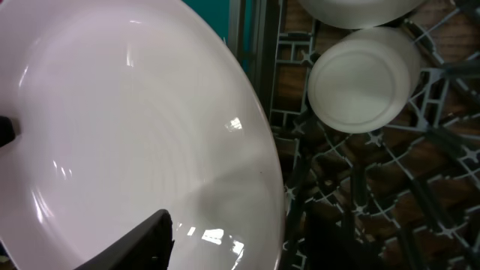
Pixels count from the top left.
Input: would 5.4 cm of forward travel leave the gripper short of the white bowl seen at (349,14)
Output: yes
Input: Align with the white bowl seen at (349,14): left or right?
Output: right
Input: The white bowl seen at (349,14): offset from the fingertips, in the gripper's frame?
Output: right: 8.2 cm; up: 7.7 cm; forward: 13.0 cm
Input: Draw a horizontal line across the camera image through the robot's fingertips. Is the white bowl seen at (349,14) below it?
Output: no
